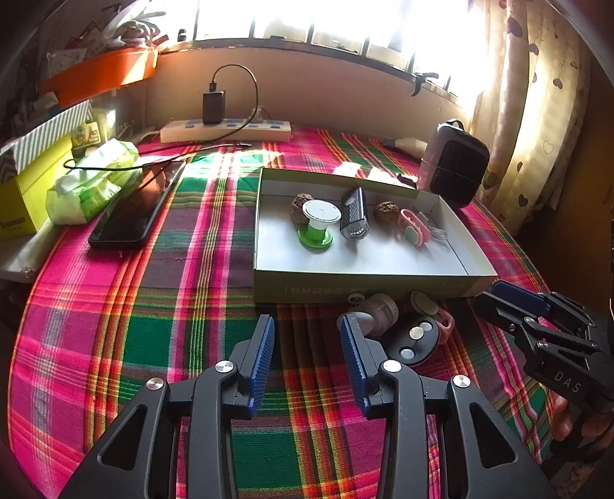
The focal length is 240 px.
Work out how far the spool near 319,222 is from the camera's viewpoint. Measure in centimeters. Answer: The range from the camera to the spool near 319,222 is 20.3 centimeters.
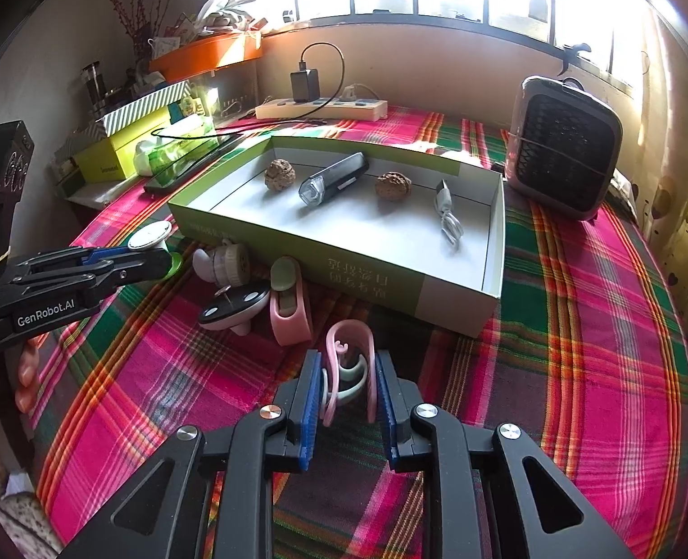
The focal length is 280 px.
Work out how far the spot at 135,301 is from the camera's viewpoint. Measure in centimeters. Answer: The range from the camera to the spot at 135,301 is 17.1 centimeters.
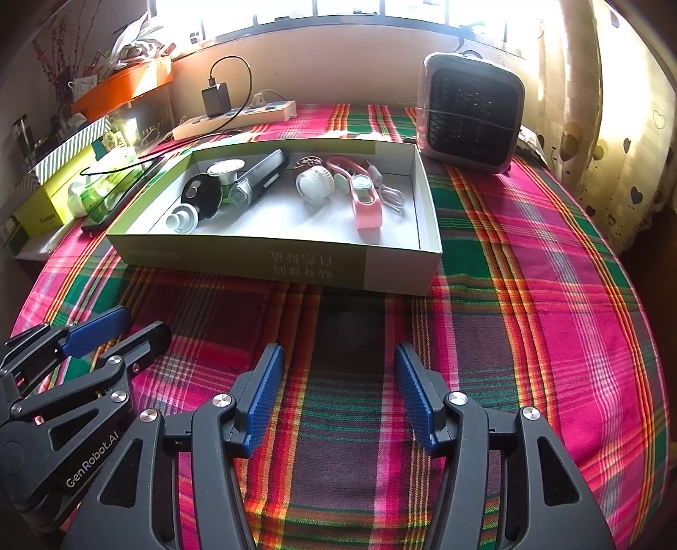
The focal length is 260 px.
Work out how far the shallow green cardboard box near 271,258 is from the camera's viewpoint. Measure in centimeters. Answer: The range from the camera to the shallow green cardboard box near 271,258 is 13.8 centimeters.
